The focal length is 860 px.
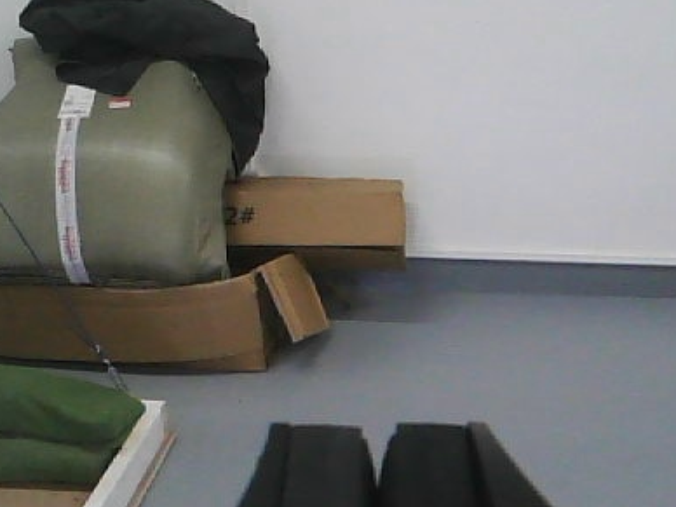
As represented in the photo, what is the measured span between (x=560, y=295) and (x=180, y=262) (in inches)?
44.10

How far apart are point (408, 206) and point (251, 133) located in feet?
1.625

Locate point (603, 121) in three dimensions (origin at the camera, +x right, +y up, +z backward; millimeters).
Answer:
(707, 353, -2273)

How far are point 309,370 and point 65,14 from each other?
100.3 centimetres

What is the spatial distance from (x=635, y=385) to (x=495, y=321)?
440 millimetres

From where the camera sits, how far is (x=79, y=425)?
1557 mm

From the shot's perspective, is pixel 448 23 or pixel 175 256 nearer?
pixel 175 256

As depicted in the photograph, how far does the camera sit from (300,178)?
2385mm

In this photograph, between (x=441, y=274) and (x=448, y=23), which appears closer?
(x=448, y=23)

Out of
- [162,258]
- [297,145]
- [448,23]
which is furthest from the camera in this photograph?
[297,145]

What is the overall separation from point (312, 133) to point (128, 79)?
0.540 metres

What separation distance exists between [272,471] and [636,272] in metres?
2.434

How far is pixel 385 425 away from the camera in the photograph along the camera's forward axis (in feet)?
5.938

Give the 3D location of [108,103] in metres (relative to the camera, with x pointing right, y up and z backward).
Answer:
(-0.524, 0.344, -2.017)

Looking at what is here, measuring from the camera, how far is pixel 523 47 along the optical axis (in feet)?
7.338

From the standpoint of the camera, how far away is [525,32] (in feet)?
7.292

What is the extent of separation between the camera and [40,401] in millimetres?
1579

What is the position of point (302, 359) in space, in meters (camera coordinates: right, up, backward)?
(-0.086, -0.260, -2.104)

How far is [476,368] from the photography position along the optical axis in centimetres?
204.5

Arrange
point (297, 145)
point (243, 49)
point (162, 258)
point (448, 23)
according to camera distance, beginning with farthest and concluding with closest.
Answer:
point (297, 145), point (448, 23), point (243, 49), point (162, 258)

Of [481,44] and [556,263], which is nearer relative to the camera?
[481,44]

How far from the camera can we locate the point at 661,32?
2181mm

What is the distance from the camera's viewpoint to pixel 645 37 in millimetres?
2189
